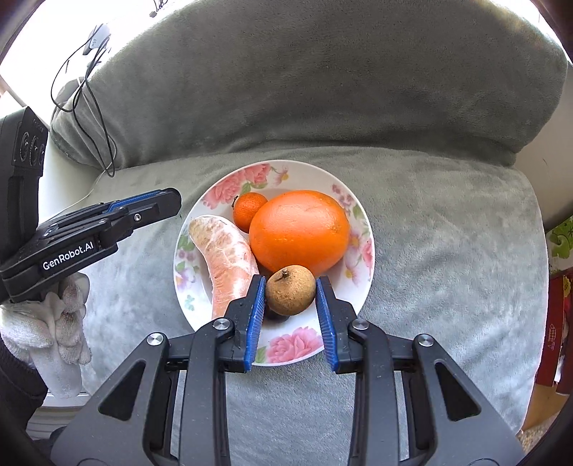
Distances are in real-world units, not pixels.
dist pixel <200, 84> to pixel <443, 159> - 27.6 centimetres.
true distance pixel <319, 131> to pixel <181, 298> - 22.4 centimetres.
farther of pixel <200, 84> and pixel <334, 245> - Pixel <200, 84>.
